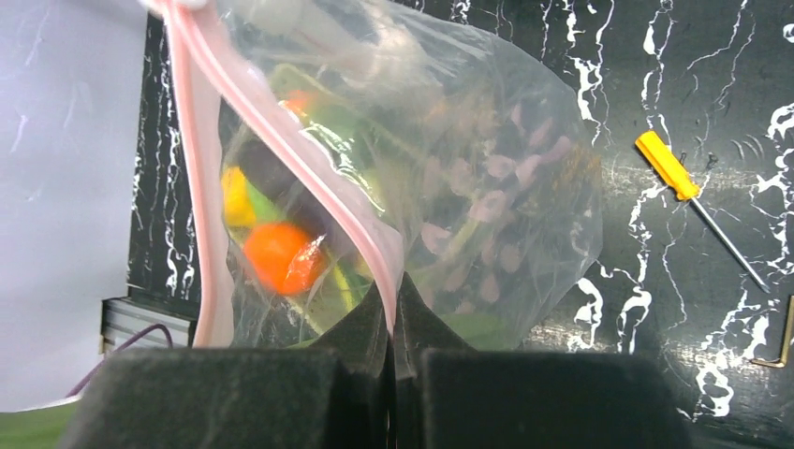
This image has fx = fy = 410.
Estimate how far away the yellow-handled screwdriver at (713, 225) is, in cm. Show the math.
Real size ≈ 16.4 cm
Edges: (642, 134), (766, 292)
Size in pixels = sqrt((766 - 642)^2 + (292 - 134)^2) = 201 px
Depth = focal length * real size / size in pixels = 410 * 16.4 / 201 = 33.5 cm
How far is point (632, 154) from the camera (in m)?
0.376
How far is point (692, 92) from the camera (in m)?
0.357
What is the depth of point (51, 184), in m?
0.617
